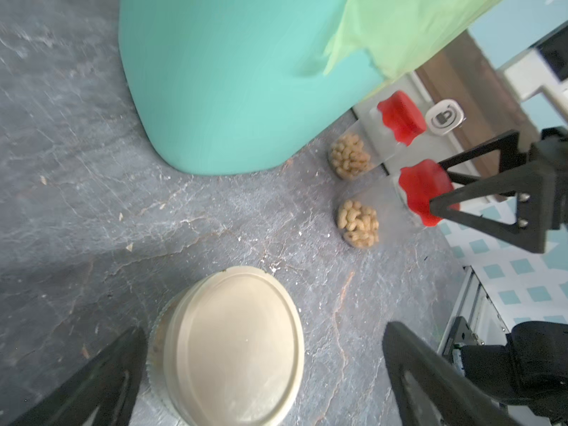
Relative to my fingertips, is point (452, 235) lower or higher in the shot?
higher
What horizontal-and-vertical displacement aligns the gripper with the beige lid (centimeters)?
left 1.4, down 3.0
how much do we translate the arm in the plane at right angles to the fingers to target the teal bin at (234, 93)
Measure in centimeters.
left 1.7, up 8.0
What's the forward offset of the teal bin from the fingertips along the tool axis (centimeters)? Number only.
10.0
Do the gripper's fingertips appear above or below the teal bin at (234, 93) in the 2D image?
below
